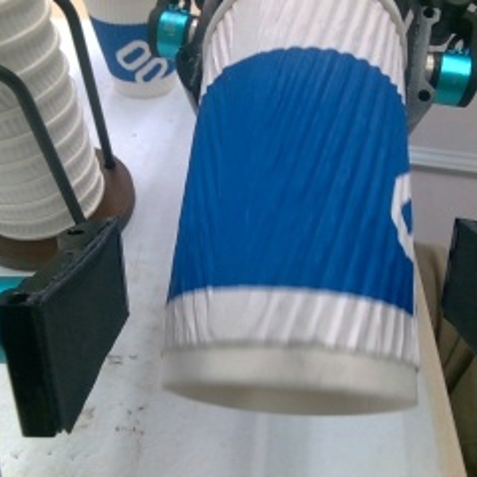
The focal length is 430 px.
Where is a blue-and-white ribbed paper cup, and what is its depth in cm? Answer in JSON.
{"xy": [291, 322], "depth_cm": 7.2}
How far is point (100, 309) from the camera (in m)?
0.086
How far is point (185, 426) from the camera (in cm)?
20.8
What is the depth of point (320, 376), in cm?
7.1
